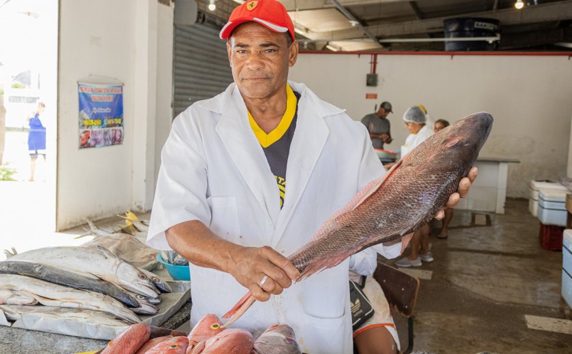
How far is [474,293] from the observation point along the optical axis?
6.29 metres

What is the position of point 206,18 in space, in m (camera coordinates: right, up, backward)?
(-1.61, 3.21, -11.40)

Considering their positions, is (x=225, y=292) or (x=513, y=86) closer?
(x=225, y=292)

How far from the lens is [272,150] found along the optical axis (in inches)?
83.9

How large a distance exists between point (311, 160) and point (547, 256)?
6.94 m

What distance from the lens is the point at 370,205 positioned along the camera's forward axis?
1.66 metres

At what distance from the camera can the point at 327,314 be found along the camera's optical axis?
6.97 ft

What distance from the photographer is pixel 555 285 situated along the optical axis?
6.64 m

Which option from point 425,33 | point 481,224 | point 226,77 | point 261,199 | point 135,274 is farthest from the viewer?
point 425,33

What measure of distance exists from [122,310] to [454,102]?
1231cm

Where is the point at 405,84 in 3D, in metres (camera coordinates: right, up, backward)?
(2.90, 2.24, -13.64)

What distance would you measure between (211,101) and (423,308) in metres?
4.28

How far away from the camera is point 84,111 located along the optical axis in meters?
7.73

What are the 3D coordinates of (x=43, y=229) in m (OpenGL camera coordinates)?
(-3.18, -0.69, -7.39)

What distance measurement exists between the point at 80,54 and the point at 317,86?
7.56 m

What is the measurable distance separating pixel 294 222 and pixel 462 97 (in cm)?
1222

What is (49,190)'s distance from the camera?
7.44m

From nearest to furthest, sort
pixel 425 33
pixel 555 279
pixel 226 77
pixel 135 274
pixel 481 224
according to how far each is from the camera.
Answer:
pixel 135 274 → pixel 555 279 → pixel 481 224 → pixel 226 77 → pixel 425 33

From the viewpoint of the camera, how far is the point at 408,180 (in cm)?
162

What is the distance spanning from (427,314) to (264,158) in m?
4.04

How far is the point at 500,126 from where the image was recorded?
1331 centimetres

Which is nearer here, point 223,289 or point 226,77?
point 223,289

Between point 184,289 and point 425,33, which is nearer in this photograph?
point 184,289
